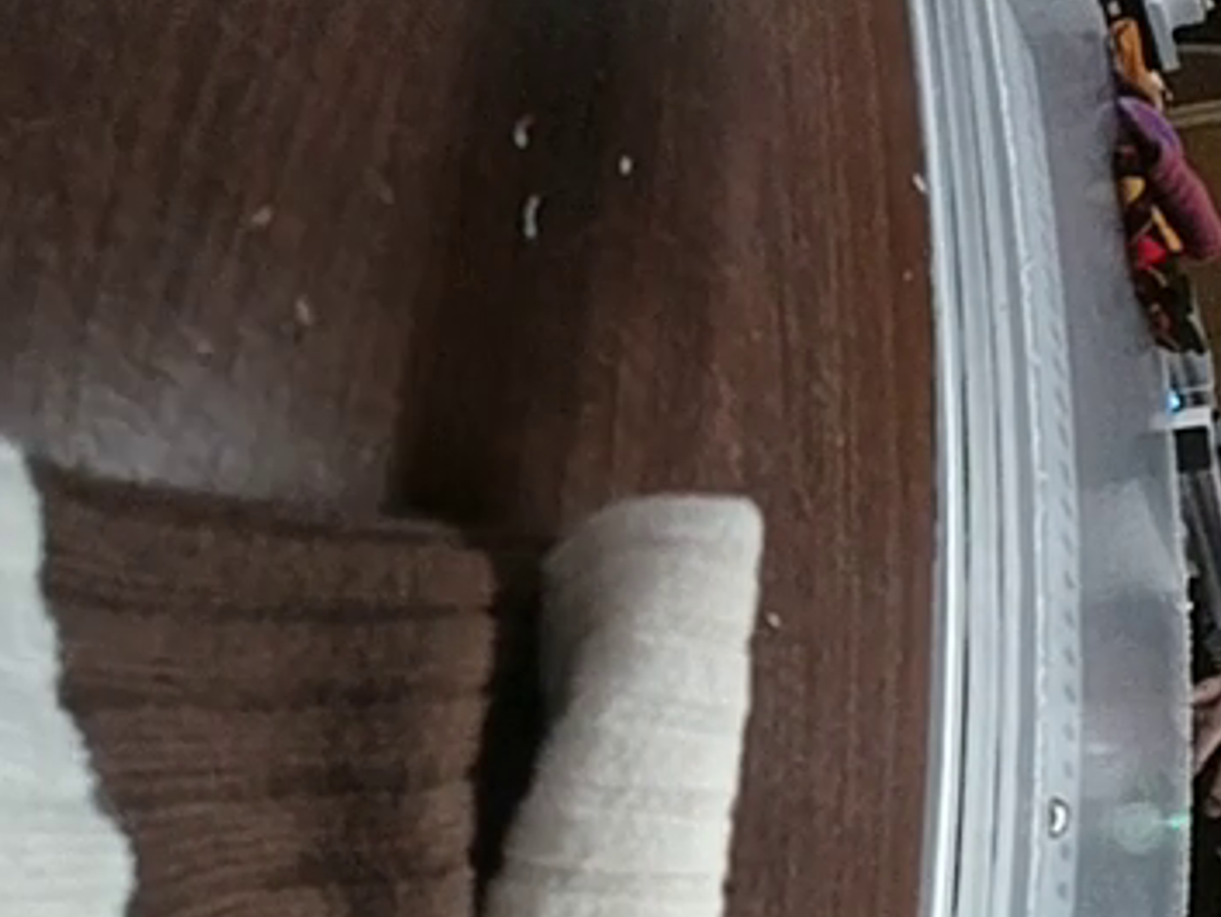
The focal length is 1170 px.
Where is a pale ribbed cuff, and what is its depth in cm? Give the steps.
Location: (610, 756)
Edge pixels: (505, 841), (729, 868)
Span in pixels = sqrt((729 - 505)^2 + (868 - 841)^2) = 226 px
Real span: about 2.0 cm
Distance from the camera = focal length * real span / span in pixels = 1170 * 2.0 / 226 = 10.4 cm
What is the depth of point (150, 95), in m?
0.079
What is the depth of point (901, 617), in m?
0.200
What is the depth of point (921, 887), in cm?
20.4
